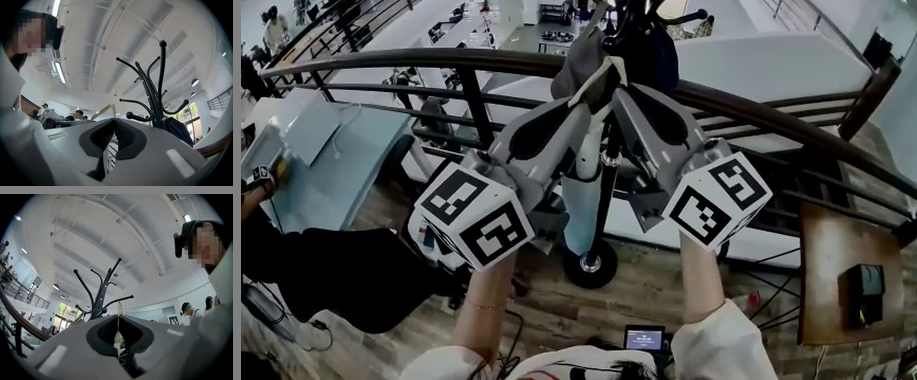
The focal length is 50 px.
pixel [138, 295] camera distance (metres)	2.96
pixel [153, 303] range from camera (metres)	2.15
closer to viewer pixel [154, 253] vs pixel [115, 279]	pixel [154, 253]
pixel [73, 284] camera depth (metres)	3.93
